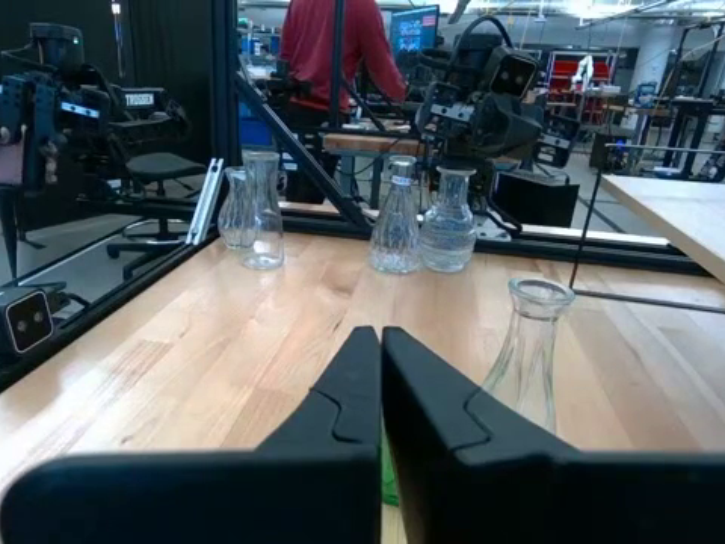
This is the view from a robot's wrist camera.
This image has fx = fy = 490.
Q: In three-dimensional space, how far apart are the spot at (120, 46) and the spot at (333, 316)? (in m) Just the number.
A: 2.393
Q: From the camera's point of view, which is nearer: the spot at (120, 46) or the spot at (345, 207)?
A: spot at (345, 207)
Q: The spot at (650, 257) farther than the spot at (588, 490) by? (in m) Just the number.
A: 0.693
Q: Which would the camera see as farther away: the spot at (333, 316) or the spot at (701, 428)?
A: spot at (333, 316)
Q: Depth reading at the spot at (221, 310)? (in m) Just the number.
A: 0.509
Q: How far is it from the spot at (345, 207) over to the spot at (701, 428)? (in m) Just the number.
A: 0.537
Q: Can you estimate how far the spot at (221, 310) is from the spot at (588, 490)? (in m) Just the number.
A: 0.501
